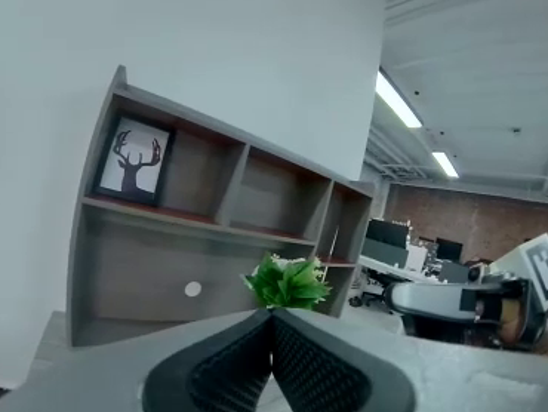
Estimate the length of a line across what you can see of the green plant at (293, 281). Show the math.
True size ≈ 18.1 cm
Edges: (243, 280), (327, 283)
Apparent size = √((327 - 243)² + (283 - 280)²) = 84 px
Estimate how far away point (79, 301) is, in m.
0.415
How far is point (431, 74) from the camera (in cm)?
202.0
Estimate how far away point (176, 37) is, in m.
0.506
